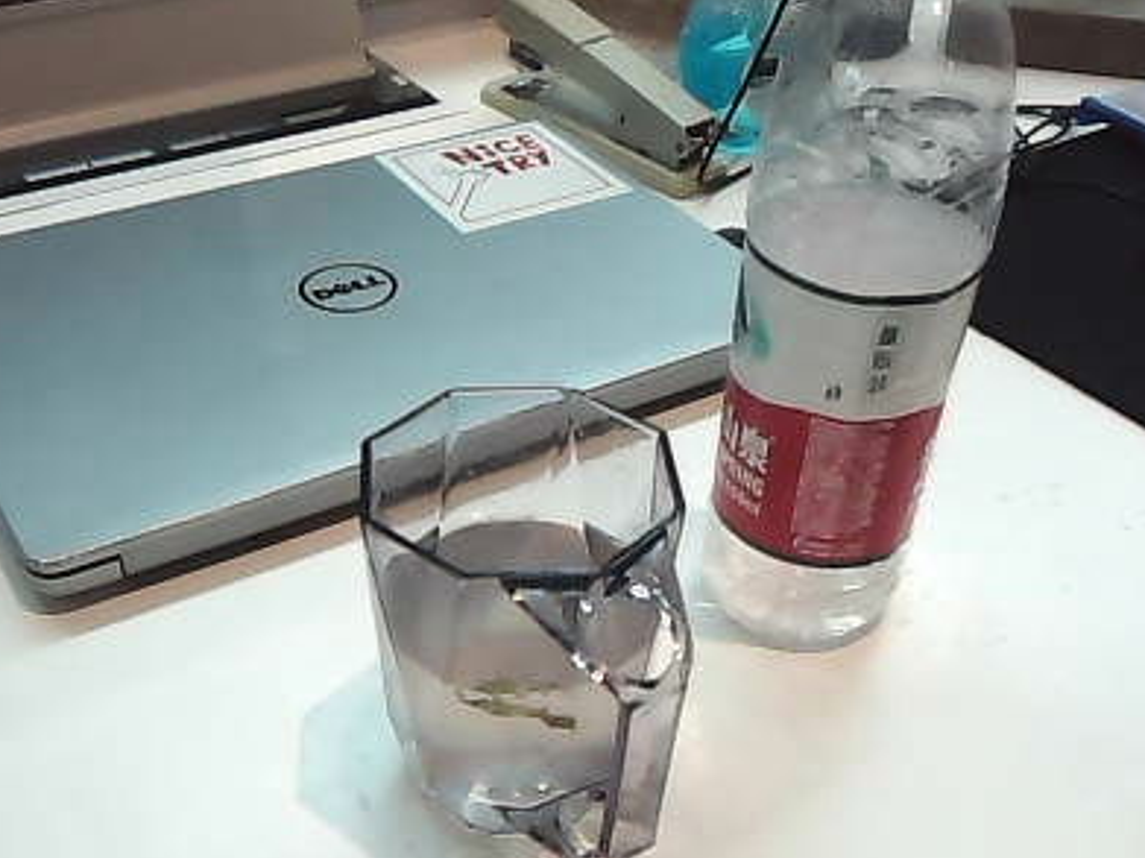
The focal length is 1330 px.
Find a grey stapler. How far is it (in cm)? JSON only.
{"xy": [604, 83], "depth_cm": 67.2}
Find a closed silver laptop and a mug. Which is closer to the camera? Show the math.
Closed silver laptop: at (256, 361), depth ≈ 50.0 cm
Mug: at (522, 628), depth ≈ 29.6 cm
Depths: 29.6 < 50.0
Closer: mug
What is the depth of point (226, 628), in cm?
42.5
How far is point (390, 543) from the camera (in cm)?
29.9
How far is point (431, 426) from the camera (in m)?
0.338
